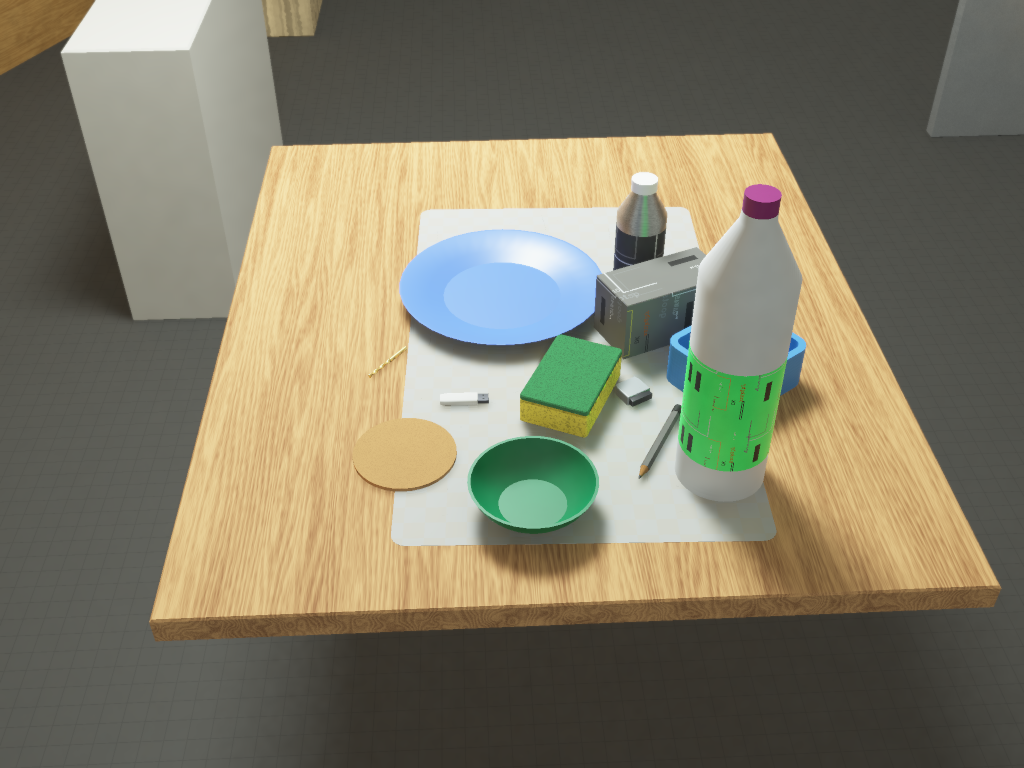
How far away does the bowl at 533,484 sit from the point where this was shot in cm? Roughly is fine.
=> about 108 cm
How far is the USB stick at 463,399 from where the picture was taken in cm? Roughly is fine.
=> about 117 cm
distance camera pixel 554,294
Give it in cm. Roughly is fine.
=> about 133 cm
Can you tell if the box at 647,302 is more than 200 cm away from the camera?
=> no
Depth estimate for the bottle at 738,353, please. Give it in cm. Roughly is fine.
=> about 95 cm
